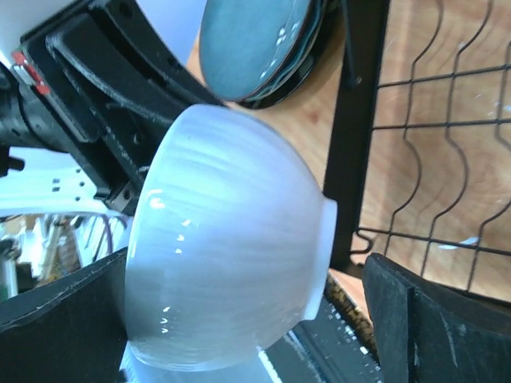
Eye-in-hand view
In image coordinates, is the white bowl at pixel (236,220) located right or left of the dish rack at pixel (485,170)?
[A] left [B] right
A
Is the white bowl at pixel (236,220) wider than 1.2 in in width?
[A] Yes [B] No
A
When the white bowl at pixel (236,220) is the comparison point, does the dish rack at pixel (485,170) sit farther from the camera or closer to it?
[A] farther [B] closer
A
